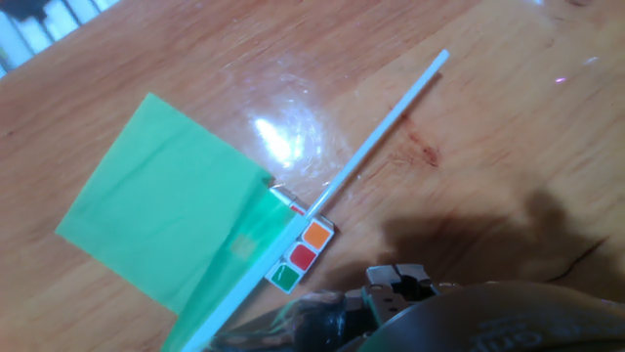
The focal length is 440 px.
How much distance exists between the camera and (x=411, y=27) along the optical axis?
1.188ft

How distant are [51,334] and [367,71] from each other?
0.338 meters

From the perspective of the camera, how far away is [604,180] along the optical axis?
35.9 cm

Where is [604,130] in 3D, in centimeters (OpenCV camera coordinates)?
(23.2, -3.9, 36.0)

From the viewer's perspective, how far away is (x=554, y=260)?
359mm

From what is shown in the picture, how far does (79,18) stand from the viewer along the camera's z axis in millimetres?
366

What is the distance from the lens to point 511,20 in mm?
362

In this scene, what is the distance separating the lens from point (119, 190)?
0.364 metres

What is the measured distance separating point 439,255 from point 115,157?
0.277m

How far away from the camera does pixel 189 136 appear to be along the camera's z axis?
1.193 feet

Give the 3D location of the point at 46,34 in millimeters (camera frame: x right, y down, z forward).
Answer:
(-225, -119, 366)

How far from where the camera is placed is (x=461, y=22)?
0.362 metres

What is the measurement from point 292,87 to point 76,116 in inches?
7.03

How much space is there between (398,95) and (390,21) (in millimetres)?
61

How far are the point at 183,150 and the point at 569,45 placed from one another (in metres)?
0.327

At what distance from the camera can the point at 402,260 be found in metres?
0.362

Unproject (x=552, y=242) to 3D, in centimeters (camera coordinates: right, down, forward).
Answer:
(18.9, 5.2, 36.0)

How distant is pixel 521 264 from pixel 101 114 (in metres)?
0.364
